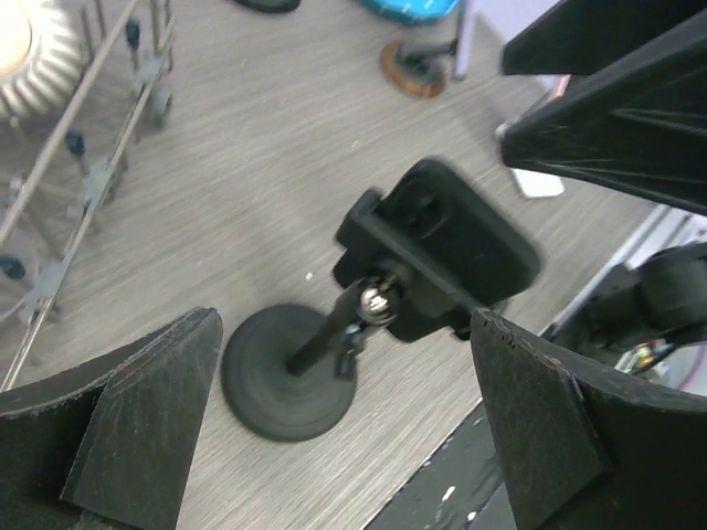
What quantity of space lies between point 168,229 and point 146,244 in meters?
0.023

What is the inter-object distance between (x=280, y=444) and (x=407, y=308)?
0.576ft

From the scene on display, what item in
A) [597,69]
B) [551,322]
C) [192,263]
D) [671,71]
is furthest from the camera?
[551,322]

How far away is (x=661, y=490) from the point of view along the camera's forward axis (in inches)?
2.45

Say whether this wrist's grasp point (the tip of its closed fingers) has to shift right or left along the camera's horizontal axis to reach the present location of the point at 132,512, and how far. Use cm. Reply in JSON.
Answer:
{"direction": "left", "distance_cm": 4.4}

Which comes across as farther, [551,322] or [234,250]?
[551,322]

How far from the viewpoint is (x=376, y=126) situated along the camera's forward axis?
50.3 centimetres

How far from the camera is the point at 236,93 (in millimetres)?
453

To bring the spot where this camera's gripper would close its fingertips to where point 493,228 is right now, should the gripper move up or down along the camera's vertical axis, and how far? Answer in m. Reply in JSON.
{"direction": "up", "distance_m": 0.034}

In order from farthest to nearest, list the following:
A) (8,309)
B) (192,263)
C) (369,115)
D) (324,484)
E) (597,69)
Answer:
(369,115) > (192,263) > (324,484) > (8,309) > (597,69)

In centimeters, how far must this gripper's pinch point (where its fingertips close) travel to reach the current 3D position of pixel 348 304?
6.5

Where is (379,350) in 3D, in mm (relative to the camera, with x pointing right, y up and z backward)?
(23, -75, -393)

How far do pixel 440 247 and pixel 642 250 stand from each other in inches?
20.36

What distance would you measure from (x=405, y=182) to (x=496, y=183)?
15.14 inches

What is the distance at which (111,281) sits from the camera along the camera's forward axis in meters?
0.339

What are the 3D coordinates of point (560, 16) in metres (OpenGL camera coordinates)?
(0.092, 0.113, -0.192)

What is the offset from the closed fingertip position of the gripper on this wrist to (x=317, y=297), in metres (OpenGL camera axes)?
(-0.030, -0.009, -0.244)

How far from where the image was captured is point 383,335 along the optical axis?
40.1cm

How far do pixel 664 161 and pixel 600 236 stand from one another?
484 mm

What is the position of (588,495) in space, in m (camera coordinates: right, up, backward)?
(0.043, -0.042, -0.078)

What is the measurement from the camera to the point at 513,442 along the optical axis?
0.114 metres

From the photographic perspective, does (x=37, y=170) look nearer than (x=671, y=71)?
No

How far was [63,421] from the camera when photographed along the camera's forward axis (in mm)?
68

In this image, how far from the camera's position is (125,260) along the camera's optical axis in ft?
1.144

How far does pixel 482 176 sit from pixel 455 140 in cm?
5.6

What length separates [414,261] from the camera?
20.7 cm

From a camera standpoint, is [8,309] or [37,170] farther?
[8,309]
